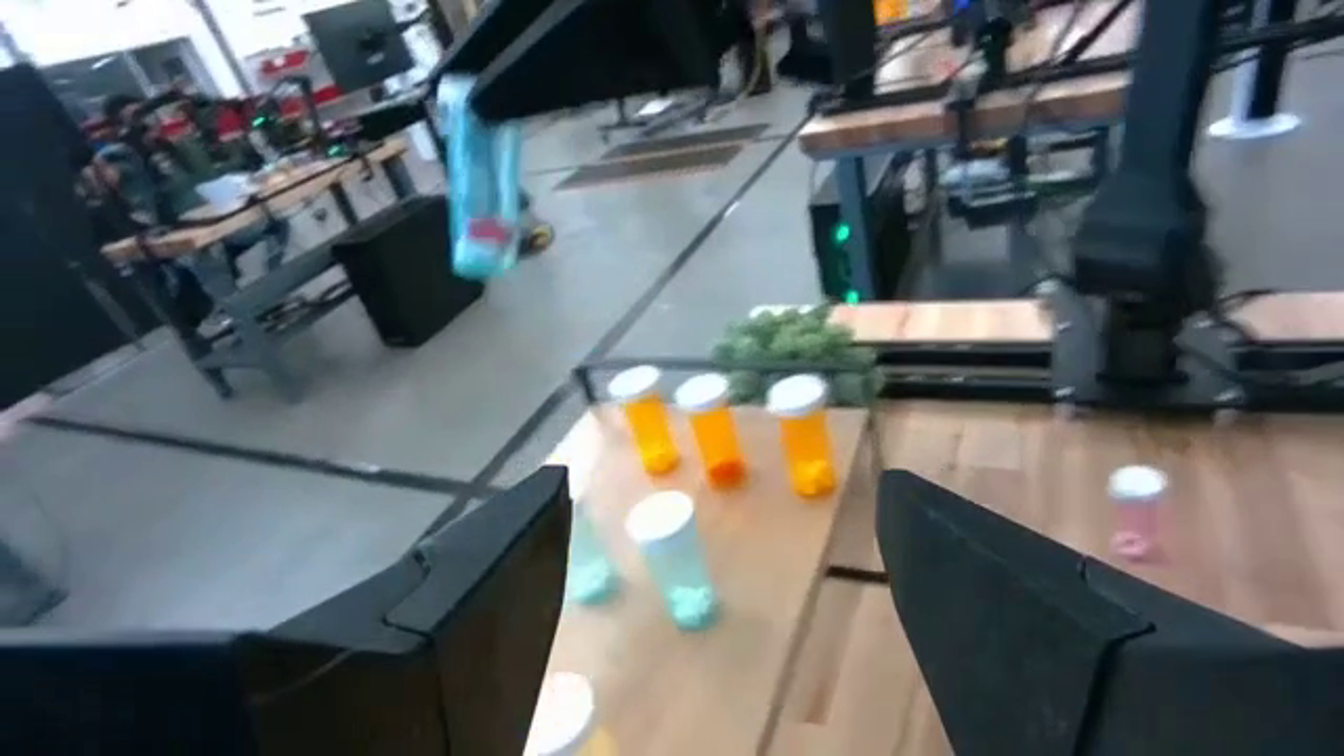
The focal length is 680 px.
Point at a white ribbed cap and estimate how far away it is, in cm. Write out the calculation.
Position in the image: (702, 395)
Edges: (675, 393), (727, 393)
Size in pixels = 727 - 675 = 52 px
Physical size ≈ 2.8 cm
Depth = focal length * physical size / size in pixels = 680 * 2.8 / 52 = 36.6 cm
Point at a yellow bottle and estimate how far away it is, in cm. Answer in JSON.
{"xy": [794, 400], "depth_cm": 32.8}
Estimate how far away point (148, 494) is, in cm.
266.0
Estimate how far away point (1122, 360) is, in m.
0.54
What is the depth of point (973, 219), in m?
2.42
